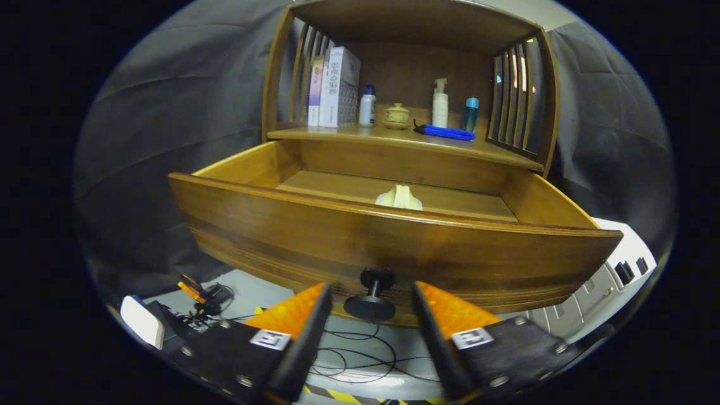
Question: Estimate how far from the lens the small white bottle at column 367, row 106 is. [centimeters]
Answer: 48.8 cm

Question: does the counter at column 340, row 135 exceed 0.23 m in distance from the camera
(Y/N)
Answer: Y

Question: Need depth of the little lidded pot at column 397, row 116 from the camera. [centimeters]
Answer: 49.6 cm

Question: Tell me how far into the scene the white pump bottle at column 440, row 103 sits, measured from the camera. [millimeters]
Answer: 483 mm

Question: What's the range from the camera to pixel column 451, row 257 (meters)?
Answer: 0.130 m

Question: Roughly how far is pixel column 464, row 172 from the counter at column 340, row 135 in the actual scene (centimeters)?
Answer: 27.4 cm

